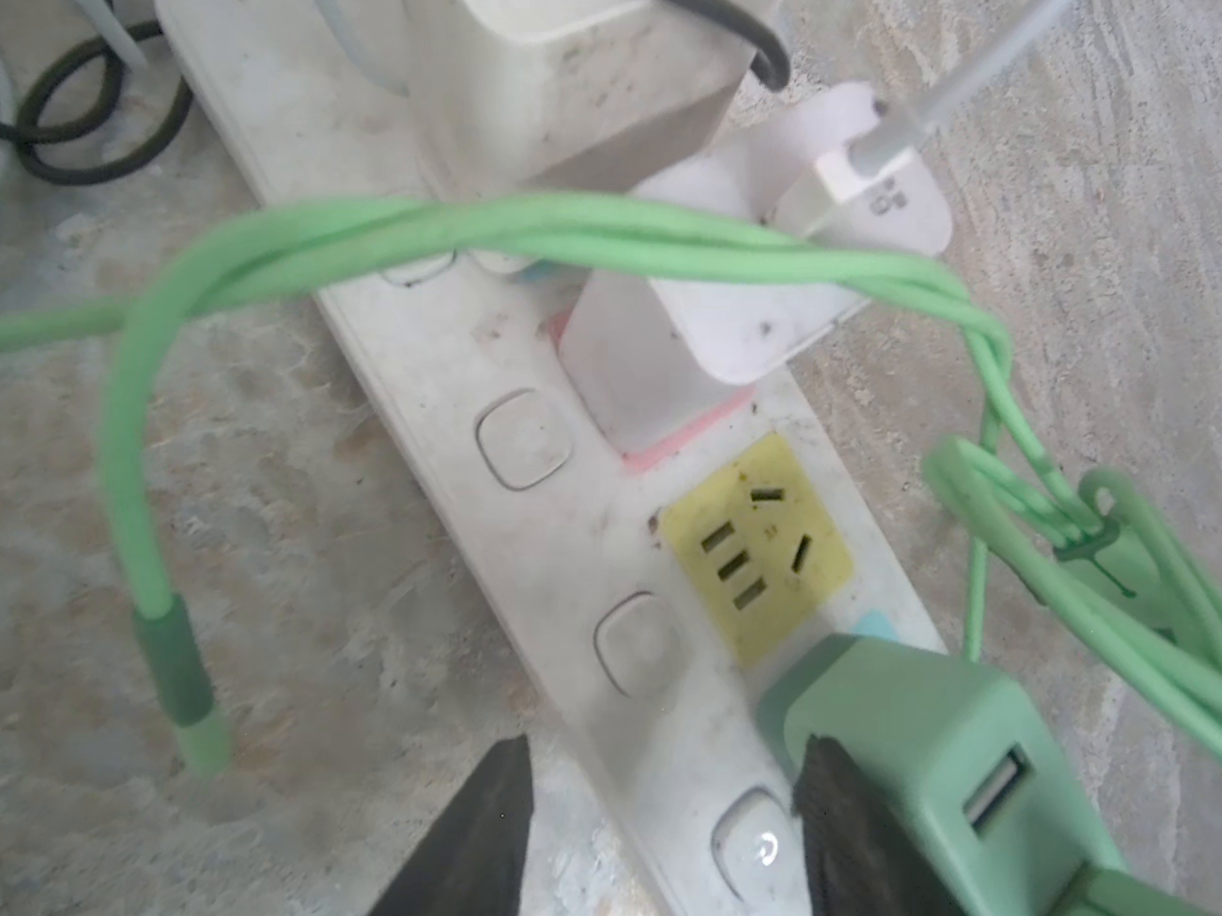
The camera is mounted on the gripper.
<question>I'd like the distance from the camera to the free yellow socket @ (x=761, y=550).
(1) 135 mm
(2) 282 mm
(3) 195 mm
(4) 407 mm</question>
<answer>1</answer>
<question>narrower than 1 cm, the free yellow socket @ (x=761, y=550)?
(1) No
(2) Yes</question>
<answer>1</answer>
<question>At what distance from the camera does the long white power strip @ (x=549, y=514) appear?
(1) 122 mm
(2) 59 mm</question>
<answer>1</answer>
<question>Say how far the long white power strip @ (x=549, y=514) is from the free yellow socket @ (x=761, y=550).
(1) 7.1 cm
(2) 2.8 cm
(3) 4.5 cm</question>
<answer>3</answer>
